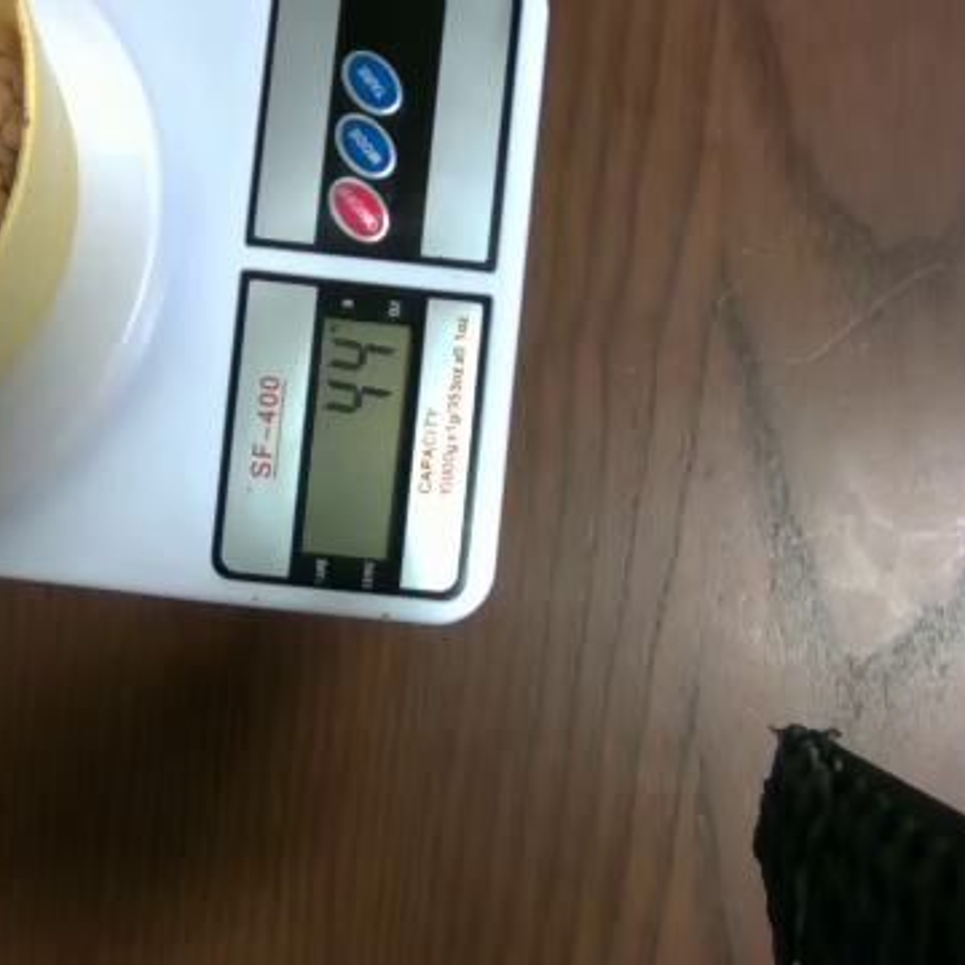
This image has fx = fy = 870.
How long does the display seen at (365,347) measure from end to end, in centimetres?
~5.2 cm

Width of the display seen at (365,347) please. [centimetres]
~1.9 cm

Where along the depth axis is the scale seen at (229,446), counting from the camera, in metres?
~0.195 m

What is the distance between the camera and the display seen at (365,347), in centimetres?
~19.7 cm

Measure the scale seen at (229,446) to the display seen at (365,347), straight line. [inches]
~1.5 in

